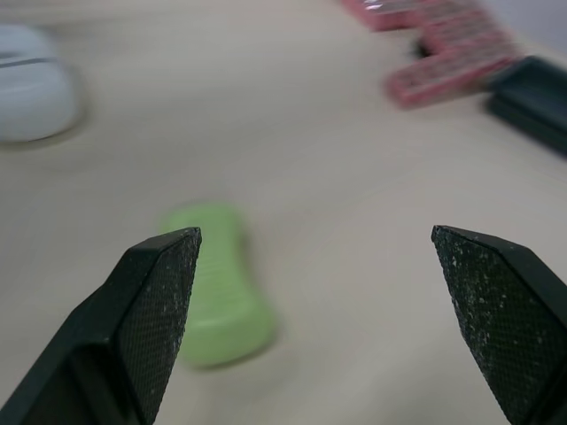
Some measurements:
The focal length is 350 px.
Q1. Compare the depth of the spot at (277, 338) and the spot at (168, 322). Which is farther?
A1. the spot at (277, 338)

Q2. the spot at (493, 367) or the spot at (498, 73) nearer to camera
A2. the spot at (493, 367)

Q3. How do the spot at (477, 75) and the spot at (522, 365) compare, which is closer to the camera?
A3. the spot at (522, 365)

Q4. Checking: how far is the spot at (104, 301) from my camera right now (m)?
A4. 0.061 m

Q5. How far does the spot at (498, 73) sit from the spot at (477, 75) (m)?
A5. 0.018 m

